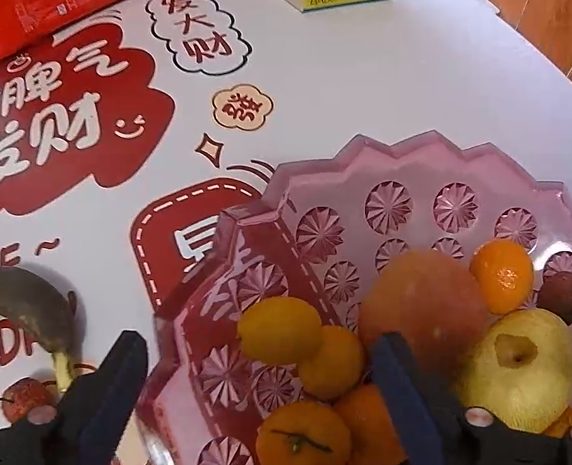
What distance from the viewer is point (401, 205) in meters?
0.208

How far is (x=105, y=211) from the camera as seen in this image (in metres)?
0.249

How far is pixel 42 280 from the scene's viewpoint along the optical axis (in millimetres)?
202

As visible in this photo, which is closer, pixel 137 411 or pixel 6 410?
pixel 137 411

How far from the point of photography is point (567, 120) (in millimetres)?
329

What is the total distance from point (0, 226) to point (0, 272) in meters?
0.069

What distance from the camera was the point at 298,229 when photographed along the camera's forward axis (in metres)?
0.189

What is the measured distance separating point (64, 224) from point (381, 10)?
15.97 inches

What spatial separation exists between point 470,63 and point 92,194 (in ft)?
1.269

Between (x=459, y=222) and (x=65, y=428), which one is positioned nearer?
(x=65, y=428)

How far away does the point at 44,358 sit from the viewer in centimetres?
19.6

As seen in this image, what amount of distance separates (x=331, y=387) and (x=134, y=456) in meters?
0.115

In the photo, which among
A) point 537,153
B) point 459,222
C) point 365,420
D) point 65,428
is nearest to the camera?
point 65,428

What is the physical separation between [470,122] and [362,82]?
0.103 metres

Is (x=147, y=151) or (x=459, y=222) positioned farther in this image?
(x=147, y=151)

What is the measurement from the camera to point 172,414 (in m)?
0.131

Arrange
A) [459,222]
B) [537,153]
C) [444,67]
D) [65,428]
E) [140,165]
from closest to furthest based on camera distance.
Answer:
[65,428]
[459,222]
[140,165]
[537,153]
[444,67]

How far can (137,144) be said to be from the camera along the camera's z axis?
0.916ft

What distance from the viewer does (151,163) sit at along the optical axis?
271mm

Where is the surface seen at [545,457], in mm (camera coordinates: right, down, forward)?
(59, 49, 61)

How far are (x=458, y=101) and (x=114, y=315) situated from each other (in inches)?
13.10

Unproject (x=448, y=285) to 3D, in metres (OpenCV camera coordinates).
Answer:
(0.075, 0.024, 0.165)

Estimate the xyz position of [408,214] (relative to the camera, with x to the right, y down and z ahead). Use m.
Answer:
(0.069, -0.010, 0.210)
